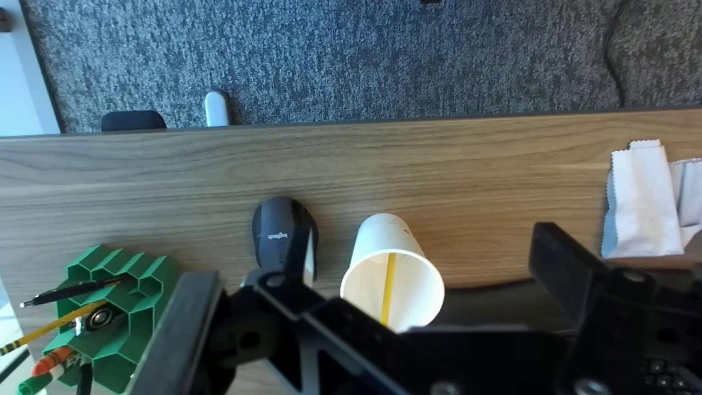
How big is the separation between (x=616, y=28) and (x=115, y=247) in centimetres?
125.9

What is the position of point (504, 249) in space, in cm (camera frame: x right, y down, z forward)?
(17.3, 5.8, 44.9)

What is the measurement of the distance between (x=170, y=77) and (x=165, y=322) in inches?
47.72

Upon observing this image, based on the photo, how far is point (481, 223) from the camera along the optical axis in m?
0.44

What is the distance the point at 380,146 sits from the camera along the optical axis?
42.0 cm

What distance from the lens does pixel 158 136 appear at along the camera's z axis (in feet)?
1.39

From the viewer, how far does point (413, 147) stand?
41.9cm

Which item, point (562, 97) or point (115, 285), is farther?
point (562, 97)

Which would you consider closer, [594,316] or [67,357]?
[594,316]

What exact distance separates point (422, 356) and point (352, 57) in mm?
1115

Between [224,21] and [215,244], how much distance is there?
0.84 metres

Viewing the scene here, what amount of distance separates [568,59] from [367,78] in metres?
0.55

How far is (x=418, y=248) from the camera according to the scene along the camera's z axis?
36.1 centimetres

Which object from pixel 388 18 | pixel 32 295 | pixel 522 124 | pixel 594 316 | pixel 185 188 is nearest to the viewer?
pixel 594 316

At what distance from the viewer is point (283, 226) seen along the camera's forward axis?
1.361 ft

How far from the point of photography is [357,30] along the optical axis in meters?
1.08

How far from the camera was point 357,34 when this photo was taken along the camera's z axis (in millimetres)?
1089

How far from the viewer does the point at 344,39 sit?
43.09 inches

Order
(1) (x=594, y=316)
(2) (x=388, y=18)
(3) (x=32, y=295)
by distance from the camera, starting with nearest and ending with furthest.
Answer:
(1) (x=594, y=316), (3) (x=32, y=295), (2) (x=388, y=18)

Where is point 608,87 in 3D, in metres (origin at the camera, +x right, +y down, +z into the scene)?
(0.723, -0.307, 1.125)

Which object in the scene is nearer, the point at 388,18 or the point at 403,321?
the point at 403,321

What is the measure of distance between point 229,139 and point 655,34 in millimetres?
1209

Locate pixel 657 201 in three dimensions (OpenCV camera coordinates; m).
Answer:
(0.314, 0.004, 0.411)
